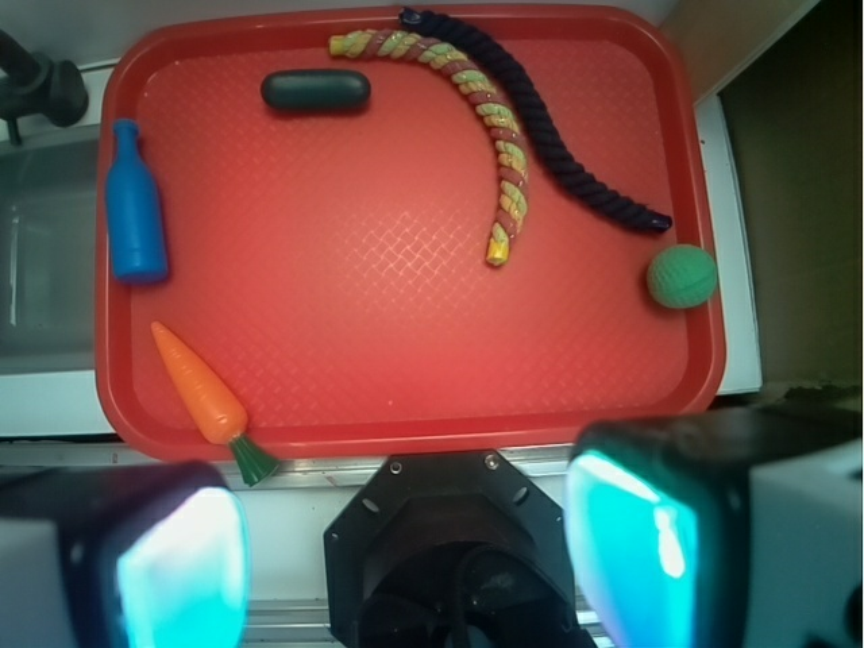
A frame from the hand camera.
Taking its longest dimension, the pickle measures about 7.4cm.
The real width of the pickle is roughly 2.7cm.
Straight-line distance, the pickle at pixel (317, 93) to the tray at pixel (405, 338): 17.3cm.
